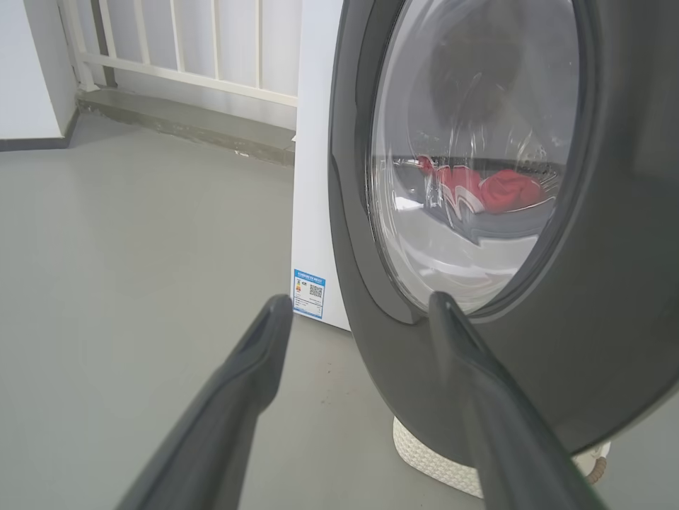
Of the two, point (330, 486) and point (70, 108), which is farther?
point (70, 108)

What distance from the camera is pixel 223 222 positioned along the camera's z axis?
3.563 feet

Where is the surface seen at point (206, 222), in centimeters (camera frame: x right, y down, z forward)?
(-40.2, -9.7, 107.6)

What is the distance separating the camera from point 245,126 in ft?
4.433

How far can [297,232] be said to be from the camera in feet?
2.103

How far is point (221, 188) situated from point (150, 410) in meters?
0.854

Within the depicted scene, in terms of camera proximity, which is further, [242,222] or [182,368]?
[242,222]

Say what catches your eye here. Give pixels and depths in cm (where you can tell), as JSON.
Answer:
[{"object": "white railing", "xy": [179, 40], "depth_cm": 121.1}, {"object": "door", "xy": [651, 212]}, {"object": "blue label", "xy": [308, 292], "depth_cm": 71.3}]

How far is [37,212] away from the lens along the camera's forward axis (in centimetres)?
104.2

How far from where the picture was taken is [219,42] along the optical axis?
46.66 inches

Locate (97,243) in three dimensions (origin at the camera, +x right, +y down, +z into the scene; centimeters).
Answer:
(-63.8, -3.0, 93.9)

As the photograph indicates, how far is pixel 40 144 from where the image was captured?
1373mm

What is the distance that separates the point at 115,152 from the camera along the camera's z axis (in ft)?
4.758

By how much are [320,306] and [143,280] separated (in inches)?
17.32

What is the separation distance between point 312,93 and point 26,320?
724mm

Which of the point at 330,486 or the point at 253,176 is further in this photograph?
the point at 253,176

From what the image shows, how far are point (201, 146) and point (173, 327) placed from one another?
1.043 m

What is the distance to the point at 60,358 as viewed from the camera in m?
0.637
